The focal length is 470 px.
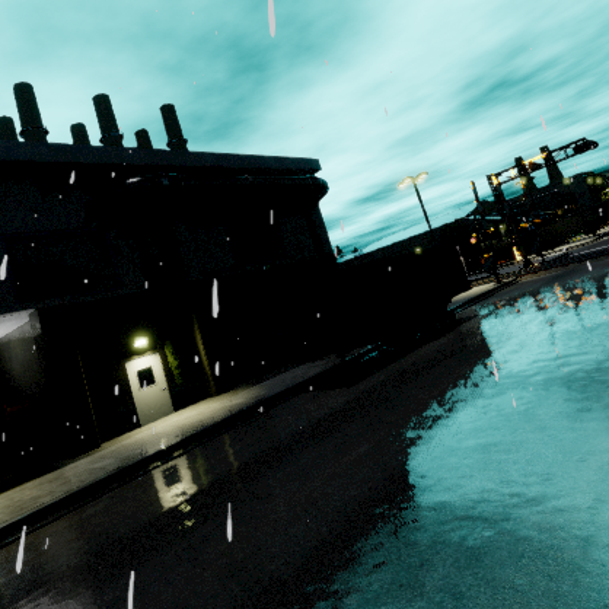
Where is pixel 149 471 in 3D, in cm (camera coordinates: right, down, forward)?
(-386, 402, 1148)

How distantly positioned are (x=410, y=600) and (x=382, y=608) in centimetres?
26

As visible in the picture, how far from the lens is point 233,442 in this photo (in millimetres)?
12126

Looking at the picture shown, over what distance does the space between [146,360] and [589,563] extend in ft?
51.6

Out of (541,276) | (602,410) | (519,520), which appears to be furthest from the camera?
(541,276)

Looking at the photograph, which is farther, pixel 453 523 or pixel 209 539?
pixel 209 539

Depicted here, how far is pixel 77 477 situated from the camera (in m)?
11.9

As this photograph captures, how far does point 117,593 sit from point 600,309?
15.4m

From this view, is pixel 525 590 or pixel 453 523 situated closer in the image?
pixel 525 590

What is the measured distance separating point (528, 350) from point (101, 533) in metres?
10.8

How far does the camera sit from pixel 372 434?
962 centimetres

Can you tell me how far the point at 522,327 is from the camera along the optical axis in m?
16.6

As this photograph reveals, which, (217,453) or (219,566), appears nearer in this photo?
(219,566)

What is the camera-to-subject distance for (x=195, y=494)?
8.98 metres

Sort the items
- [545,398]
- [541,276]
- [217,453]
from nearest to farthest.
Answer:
[545,398], [217,453], [541,276]

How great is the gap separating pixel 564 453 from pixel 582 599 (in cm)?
281

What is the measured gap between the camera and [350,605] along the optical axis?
187 inches

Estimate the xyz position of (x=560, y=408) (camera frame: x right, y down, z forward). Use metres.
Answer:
(4.05, 1.62, 8.28)

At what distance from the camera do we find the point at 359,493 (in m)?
7.13

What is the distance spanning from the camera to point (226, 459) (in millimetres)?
10731

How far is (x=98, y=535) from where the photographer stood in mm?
8261

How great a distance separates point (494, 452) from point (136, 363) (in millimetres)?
13599

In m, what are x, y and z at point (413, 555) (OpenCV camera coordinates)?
(1.06, 2.56, 5.27)
